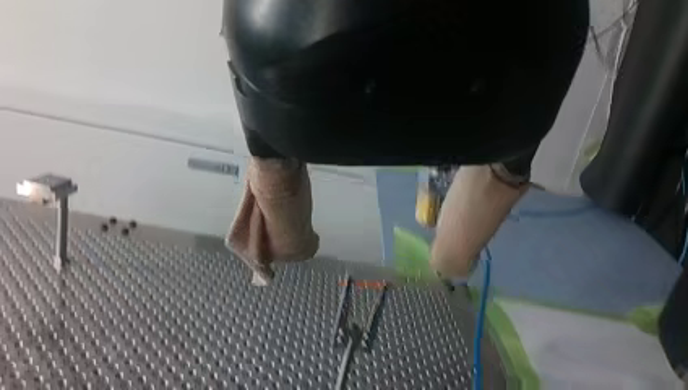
[INFO] the point at [163, 356] z distance from camera: 485 millimetres.
[INFO] farther of the point at [41, 57] and the point at [633, 265]: The point at [41, 57].
[INFO] distance the point at [628, 173] to the point at [529, 197]: 225 millimetres.
[INFO] greater camera distance (the point at [395, 351], the point at [529, 197]): The point at [529, 197].
[INFO] the point at [565, 184] to the point at [163, 356] straight line: 1305 millimetres.
[INFO] which farther the point at [628, 173] or the point at [565, 184]: The point at [565, 184].
